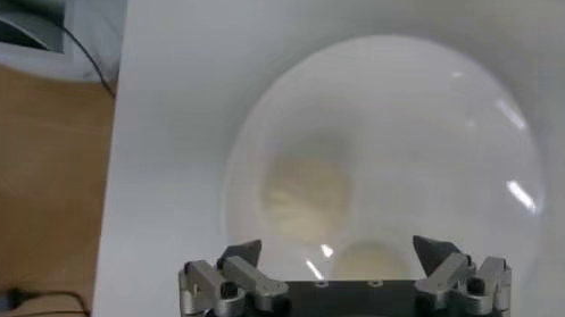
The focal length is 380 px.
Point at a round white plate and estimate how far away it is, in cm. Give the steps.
Location: (389, 110)
Opposite edges: (231, 155), (538, 161)
Size in pixels = √((538 − 231)² + (161 − 155)²) = 307 px
Real size ≈ 30.1 cm
Depth = focal length × real size ÷ size in pixels = 380 × 30.1 ÷ 307 = 37.3 cm
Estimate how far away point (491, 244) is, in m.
0.39
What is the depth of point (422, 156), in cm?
37.4
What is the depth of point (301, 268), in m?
0.36
